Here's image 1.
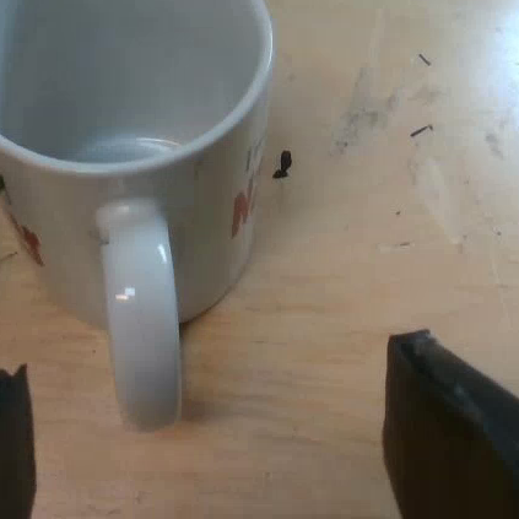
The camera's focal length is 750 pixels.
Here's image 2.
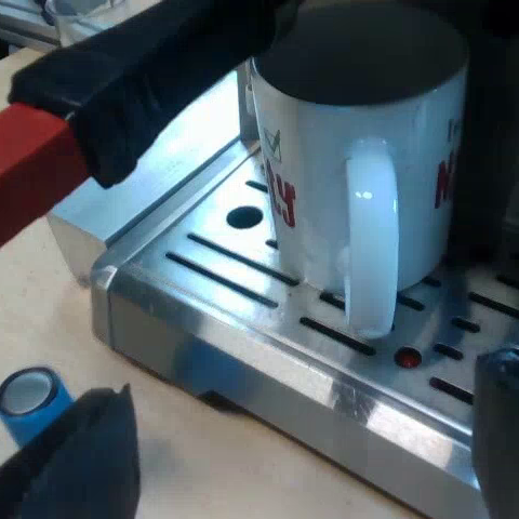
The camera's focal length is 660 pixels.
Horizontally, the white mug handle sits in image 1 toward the left.
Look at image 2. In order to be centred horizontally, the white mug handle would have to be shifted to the left.
